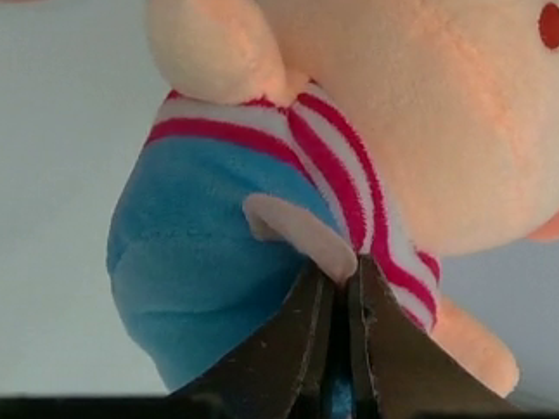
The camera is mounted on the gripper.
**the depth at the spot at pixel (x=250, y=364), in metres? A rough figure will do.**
0.09 m

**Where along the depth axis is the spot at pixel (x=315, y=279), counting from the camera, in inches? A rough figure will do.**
5 in

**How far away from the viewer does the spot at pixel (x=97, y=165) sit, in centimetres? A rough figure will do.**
44 cm

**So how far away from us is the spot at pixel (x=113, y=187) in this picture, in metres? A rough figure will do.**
0.45 m

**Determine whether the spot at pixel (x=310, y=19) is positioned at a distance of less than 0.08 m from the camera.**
no

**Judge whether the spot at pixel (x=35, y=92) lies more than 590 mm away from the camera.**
no

